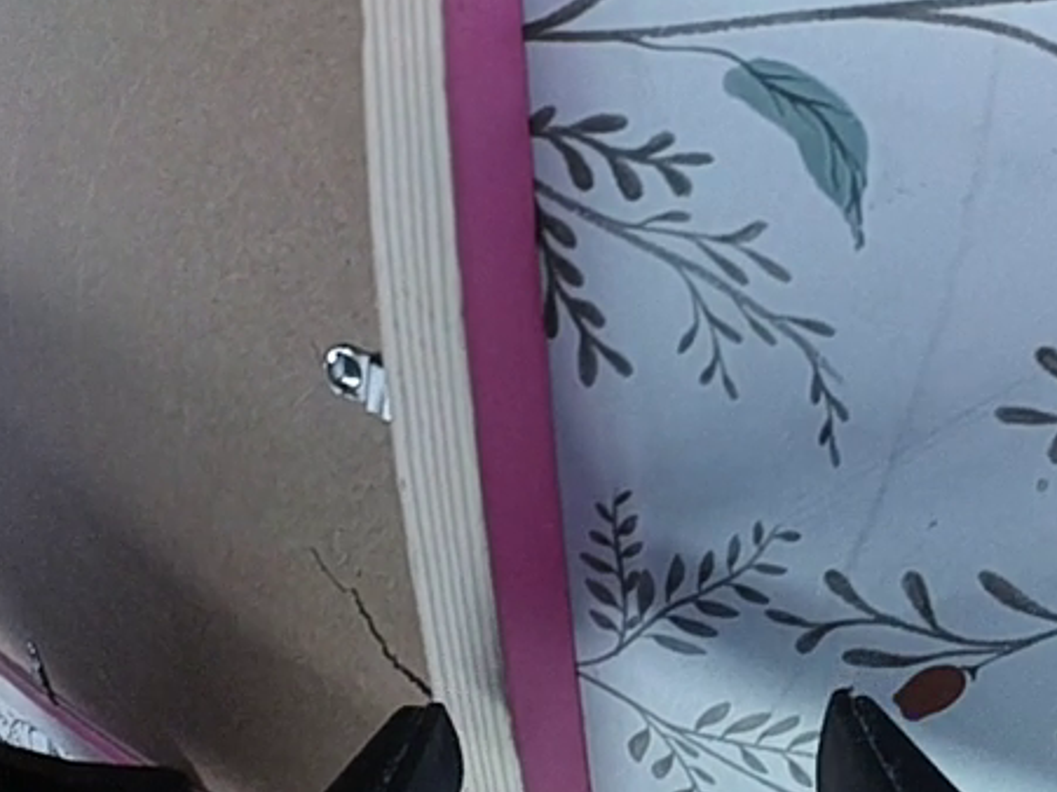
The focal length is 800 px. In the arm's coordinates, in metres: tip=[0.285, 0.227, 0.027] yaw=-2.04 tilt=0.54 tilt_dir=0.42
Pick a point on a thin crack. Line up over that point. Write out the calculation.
Thin crack: at (366, 617)
Where the gripper would land: (693, 667)
Offset right in the picture ≈ -0.059 m
Offset up in the picture ≈ -0.002 m
Picture right, in the arm's axes = (cos(yaw), sin(yaw)) = (cos(-2.04), sin(-2.04)) = (-0.452, -0.892)
Picture up, in the arm's axes = (-sin(yaw), cos(yaw)) = (0.892, -0.452)
Move = offset right × picture right + offset up × picture up = -0.059 × (-0.452, -0.892) + (-0.002) × (0.892, -0.452) = (0.025, 0.054) m
Target = tip + move = (0.285, 0.227) + (0.025, 0.054) = (0.310, 0.281) m
Length of the move = √(0.025² + 0.054²) = 0.060 m
Lined up to begin with (within 0.02 m)? 0.060 ≥ 0.02, so no
